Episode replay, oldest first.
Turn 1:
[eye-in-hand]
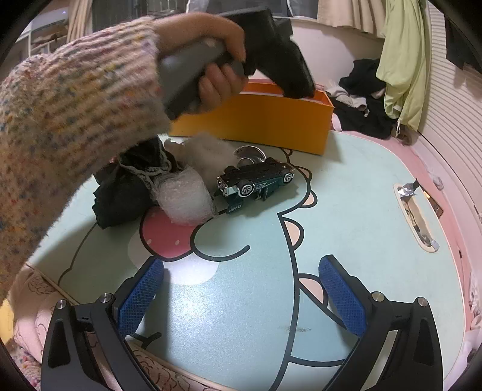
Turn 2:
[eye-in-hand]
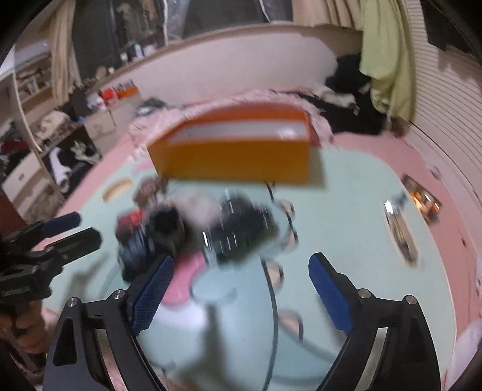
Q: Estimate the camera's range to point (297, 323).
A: About 116 mm.
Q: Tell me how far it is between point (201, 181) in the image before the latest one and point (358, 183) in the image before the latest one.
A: approx 167 mm
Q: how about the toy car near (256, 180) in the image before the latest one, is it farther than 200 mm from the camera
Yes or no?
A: No.
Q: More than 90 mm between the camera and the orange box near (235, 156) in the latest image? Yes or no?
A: Yes.
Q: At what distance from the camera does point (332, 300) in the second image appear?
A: Approximately 72 mm.
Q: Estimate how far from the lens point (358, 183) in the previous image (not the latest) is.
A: Its depth is about 178 mm.
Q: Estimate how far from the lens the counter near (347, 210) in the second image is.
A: Roughly 191 mm.
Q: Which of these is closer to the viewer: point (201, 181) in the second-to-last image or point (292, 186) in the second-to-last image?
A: Should be point (201, 181) in the second-to-last image.
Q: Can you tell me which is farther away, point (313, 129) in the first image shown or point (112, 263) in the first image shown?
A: The farther one is point (313, 129) in the first image shown.
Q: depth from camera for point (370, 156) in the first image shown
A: Its depth is about 224 mm.
